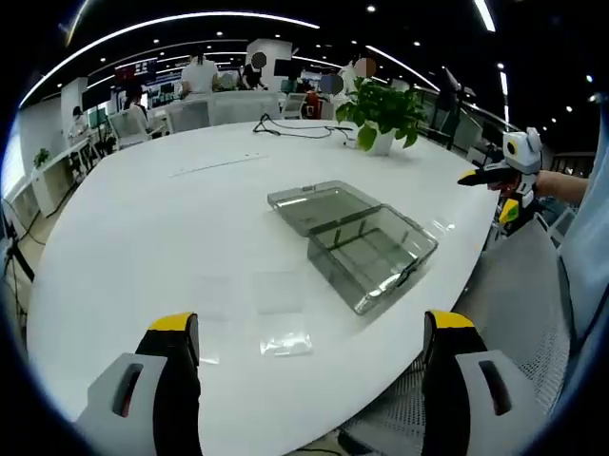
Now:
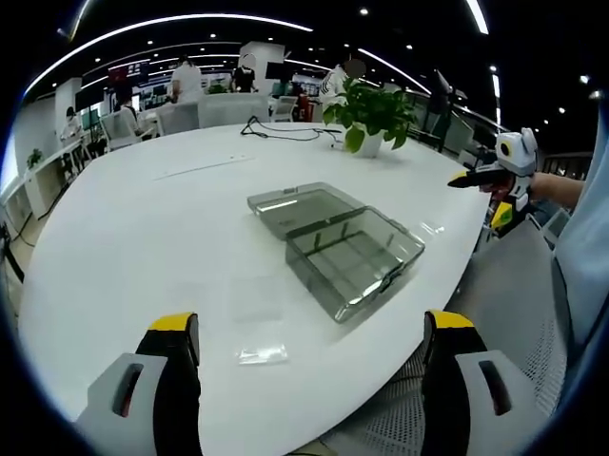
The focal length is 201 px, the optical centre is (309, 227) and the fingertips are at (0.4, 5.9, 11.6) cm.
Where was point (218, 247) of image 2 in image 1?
[239, 243]
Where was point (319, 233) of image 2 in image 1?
[339, 229]
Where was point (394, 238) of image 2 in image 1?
[408, 235]
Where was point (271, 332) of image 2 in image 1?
[294, 325]
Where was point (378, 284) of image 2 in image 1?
[394, 278]
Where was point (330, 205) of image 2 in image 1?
[347, 203]
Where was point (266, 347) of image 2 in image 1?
[289, 339]
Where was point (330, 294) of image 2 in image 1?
[353, 286]
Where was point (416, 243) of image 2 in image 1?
[429, 240]
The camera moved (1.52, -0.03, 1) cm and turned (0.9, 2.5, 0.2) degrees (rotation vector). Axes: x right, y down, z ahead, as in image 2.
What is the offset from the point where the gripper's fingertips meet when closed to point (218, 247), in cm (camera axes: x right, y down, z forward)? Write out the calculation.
Same point in image 1: (239, 243)
Lens distortion: too large to triangulate
Estimated depth ≈ 25.6 cm
Right of the camera ≈ -12.6 cm
Down from the camera ≈ 2.8 cm
Offset = (right, down, depth) - fingertips = (-12.6, 2.8, 25.6) - (0.4, 5.9, 11.6) = (-13.0, -3.1, 14.0) cm
Between the fingers? no
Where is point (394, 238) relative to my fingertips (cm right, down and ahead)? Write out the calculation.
Same point in image 1: (408, 235)
Lens distortion: small
Corrected for the turn = (408, 235) rotated by (-0.9, -2.5, -0.2) degrees = (397, 238)
Parallax in x = 397 - 394 = 3 px, too small to triangulate
Estimated depth ≈ 28.5 cm
Right of the camera ≈ 12.8 cm
Down from the camera ≈ 1.8 cm
Offset = (right, down, depth) - fingertips = (12.8, 1.8, 28.5) - (0.4, 5.9, 11.6) = (12.4, -4.1, 16.9) cm
Between the fingers? no
